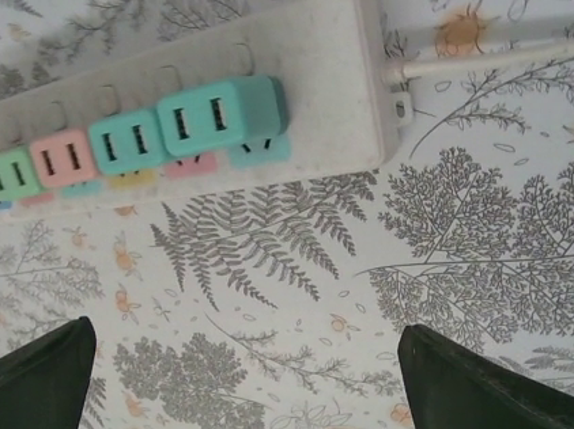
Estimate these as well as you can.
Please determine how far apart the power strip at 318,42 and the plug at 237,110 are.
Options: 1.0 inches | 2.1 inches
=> 2.1 inches
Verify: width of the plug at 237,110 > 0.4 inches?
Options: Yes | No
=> Yes
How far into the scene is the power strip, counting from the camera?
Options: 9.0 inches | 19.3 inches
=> 9.0 inches
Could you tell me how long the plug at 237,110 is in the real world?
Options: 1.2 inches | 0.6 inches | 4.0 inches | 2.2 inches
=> 2.2 inches
